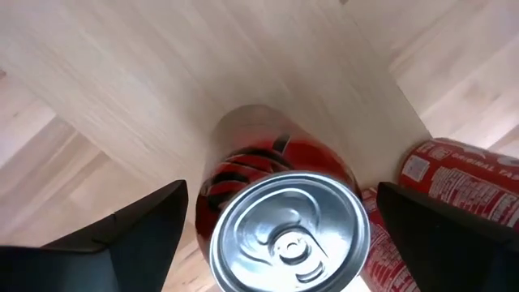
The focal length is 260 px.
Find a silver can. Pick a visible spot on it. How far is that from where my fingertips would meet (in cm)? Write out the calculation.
Where the fingertips would meet: pixel (290, 191), depth ≈ 10.9 cm
Silver can: pixel (290, 238), depth ≈ 8.6 cm
Forward = object depth - fingertip depth = 8.6 - 10.9 = -2.3 cm
Right of the fingertips ≈ -0.2 cm
Down from the fingertips ≈ 1.2 cm
Straight-line distance = √(forward² + right² + down²) = √((-2.3)² + (-0.2)² + 1.2²) = 2.6 cm
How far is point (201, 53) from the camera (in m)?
0.182
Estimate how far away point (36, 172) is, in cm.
22.7
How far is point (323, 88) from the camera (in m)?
0.201
